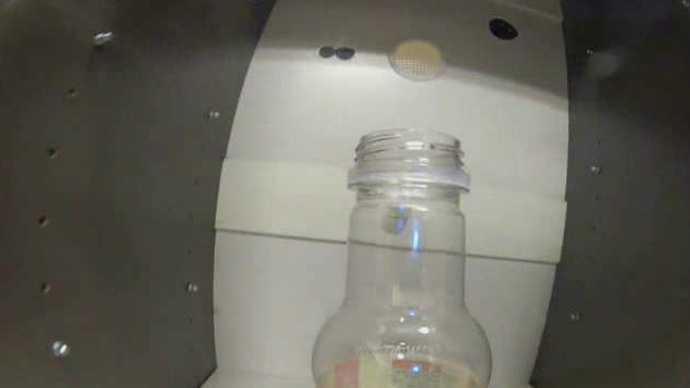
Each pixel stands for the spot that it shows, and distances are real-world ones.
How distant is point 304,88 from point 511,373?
33.5 cm

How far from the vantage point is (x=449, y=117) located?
0.854 ft

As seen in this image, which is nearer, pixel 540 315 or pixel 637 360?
pixel 637 360

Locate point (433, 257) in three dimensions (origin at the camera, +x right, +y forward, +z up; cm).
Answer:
(2.3, 8.7, -1.9)

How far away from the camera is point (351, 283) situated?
96mm

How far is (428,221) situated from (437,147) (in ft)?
0.08

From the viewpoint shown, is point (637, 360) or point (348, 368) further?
point (637, 360)

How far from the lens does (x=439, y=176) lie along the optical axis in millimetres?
91

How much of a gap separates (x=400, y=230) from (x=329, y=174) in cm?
17.0

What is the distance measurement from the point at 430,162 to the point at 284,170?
18.0cm

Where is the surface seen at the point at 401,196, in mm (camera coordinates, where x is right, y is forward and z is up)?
(15, 92, -1)

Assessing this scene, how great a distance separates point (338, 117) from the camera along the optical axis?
0.882 ft

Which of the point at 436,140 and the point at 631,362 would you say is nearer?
the point at 436,140

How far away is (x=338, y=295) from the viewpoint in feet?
0.83

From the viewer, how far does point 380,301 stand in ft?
0.28

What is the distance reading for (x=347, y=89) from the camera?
26.9 centimetres

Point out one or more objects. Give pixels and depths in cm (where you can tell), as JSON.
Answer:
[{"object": "cabinet", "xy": [41, 222]}, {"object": "juice bottle", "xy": [401, 385], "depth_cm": 7.1}]

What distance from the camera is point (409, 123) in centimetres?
26.3
